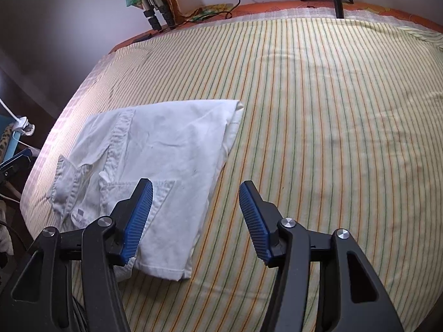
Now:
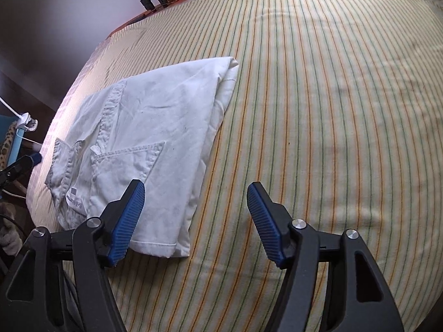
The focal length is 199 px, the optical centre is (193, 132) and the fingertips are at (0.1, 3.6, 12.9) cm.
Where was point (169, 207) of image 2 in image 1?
[179, 239]
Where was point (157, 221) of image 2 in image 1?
[167, 250]
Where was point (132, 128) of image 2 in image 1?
[142, 160]
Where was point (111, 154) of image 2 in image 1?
[122, 184]
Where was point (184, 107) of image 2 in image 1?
[193, 149]
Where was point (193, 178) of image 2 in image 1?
[201, 217]
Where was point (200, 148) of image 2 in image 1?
[208, 191]
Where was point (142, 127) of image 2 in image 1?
[152, 162]
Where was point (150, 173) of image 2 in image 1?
[161, 207]
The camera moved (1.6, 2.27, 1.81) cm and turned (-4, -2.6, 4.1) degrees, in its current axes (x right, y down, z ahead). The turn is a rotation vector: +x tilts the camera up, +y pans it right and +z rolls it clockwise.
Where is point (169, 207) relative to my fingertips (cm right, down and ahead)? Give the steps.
In image 1: (179, 239)
Lens distortion: large, but it has little effect on this depth
Corrected for the turn = (179, 239) rotated by (4, 2.6, -4.1) degrees = (195, 222)
Shift in x = 195 - 169 = 26 px
Pixels from centre = 195 - 193 = 2 px
Depth = (focal length * move right - pixels from centre * move ahead) / shift = (199 * 1.6 - 2 * 1.81) / 26 = (318.4 - 3.62) / 26 = 314.78 / 26 = 12.1 cm
Right of the camera ~ -1.5 cm
Down from the camera ~ 4.8 cm
From the fingertips = (right, down, depth) - fingertips = (-1.5, 4.8, 12.1) - (0.1, 3.6, 12.9) = (-1.6, 1.2, -0.8) cm
Would closing now pinch that exact spot? yes
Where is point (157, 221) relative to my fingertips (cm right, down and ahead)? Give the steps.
In image 1: (167, 250)
Lens distortion: large, but it has little effect on this depth
Corrected for the turn = (167, 250) rotated by (4, 2.6, -4.1) degrees = (185, 233)
Shift in x = 185 - 157 = 28 px
Pixels from centre = 185 - 193 = -8 px
Depth = (focal length * move right - pixels from centre * move ahead) / shift = (199 * 1.6 - (-8) * 1.81) / 28 = (318.4 - (-14.48)) / 28 = 332.88 / 28 = 11.9 cm
Right of the camera ~ -2.4 cm
Down from the camera ~ 5.8 cm
From the fingertips = (right, down, depth) - fingertips = (-2.4, 5.8, 11.9) - (0.1, 3.6, 12.9) = (-2.5, 2.2, -1.0) cm
Would closing now pinch that exact spot? no
